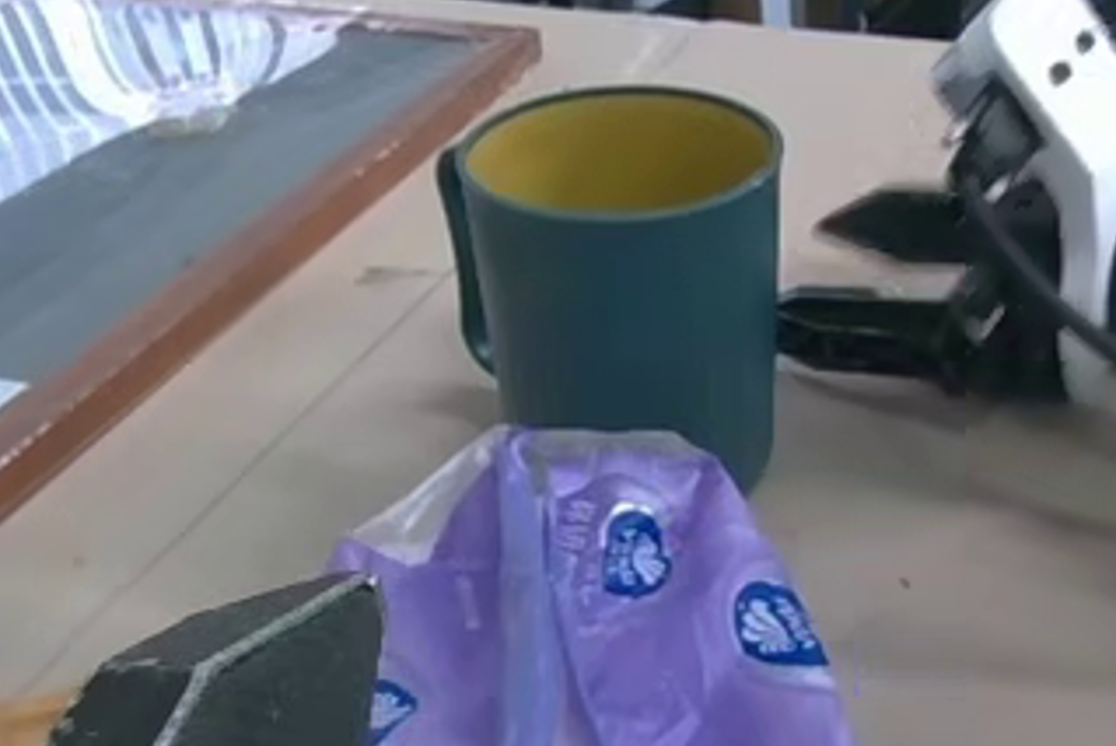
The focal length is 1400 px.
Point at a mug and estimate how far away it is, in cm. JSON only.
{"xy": [627, 278], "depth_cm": 31.9}
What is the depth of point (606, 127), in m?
0.369
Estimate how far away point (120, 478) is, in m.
0.401
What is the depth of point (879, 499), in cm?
38.2
